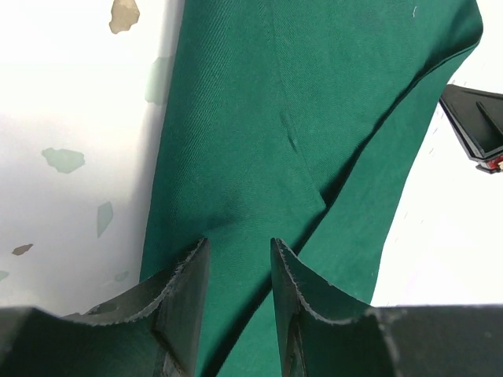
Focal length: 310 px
Question: gripper has to go right for the green cloth at (292, 90)?
1. No
2. Yes
Answer: 2

Question: What distance along the pointing axis separates the jaws from the green cloth at (292, 90)?
1. 93 mm
2. 34 mm
3. 57 mm
Answer: 3

